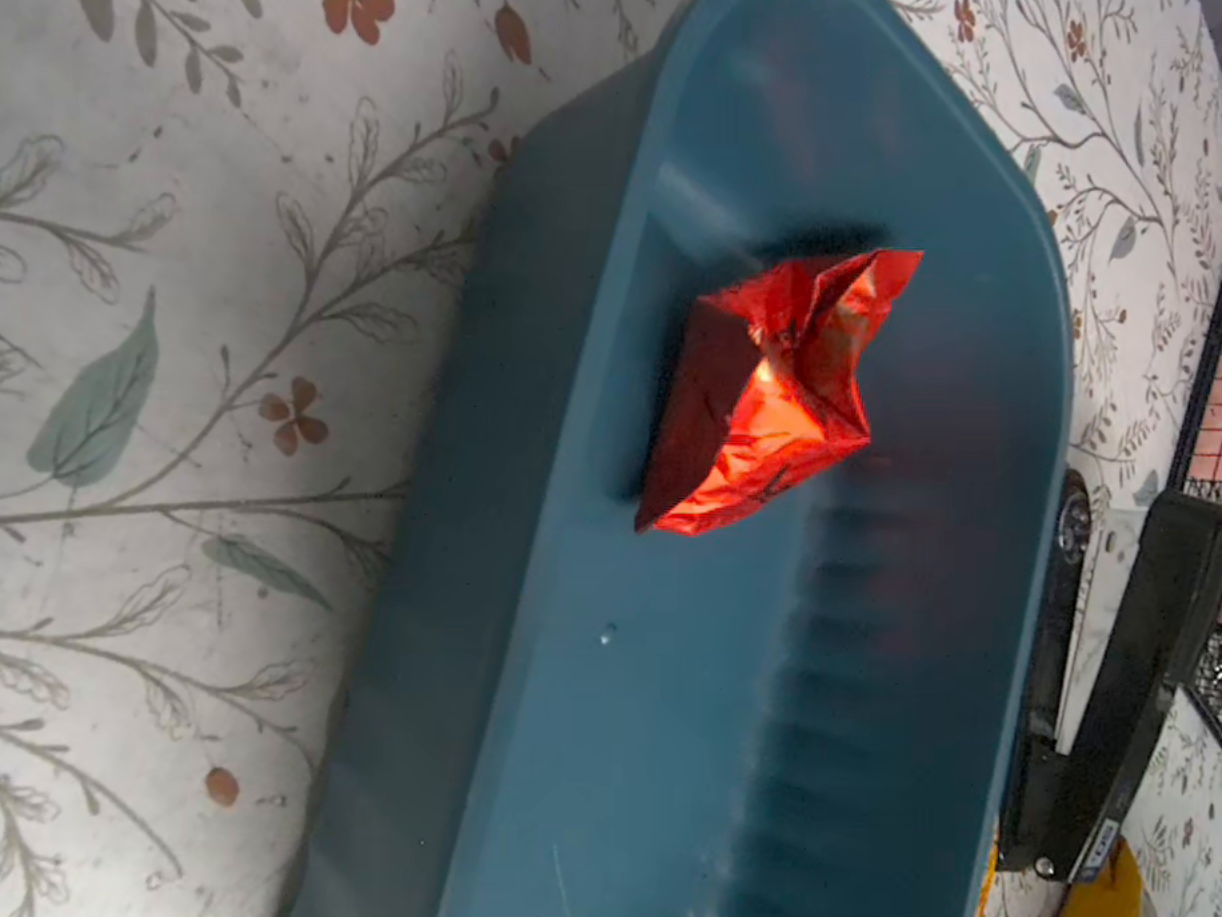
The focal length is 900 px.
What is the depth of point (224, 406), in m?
0.170
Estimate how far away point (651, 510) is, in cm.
21.9
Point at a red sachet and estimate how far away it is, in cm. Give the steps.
Location: (766, 415)
Edge pixels: (678, 362), (865, 415)
Size in the image = sqrt((865 - 678)^2 + (415 - 362)^2) = 194 px
True size ≈ 4.8 cm
Distance = focal length * true size / size in the image = 900 * 4.8 / 194 = 22.3 cm
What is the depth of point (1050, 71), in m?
0.353
